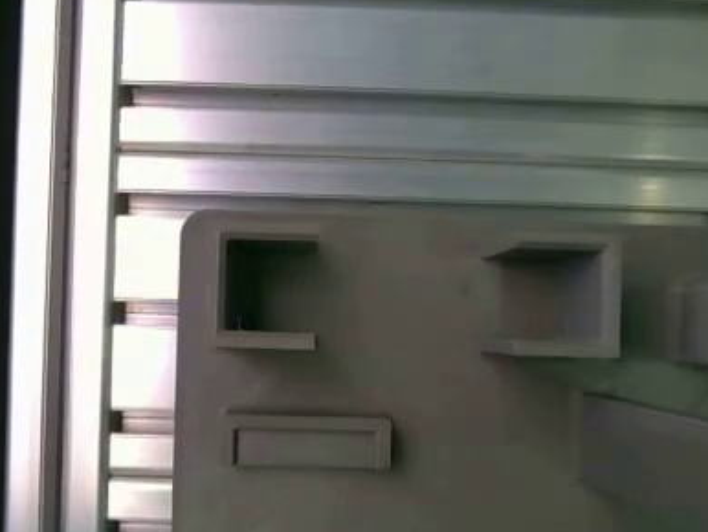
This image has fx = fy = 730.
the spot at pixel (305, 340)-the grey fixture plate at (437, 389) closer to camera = the spot at pixel (305, 340)
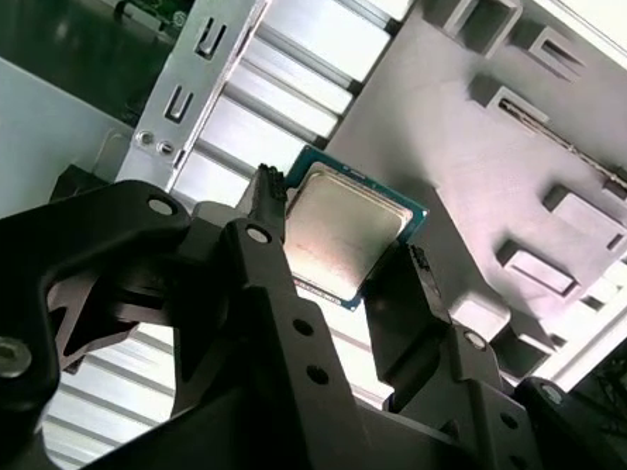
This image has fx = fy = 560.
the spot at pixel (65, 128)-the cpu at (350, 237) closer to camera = the cpu at (350, 237)
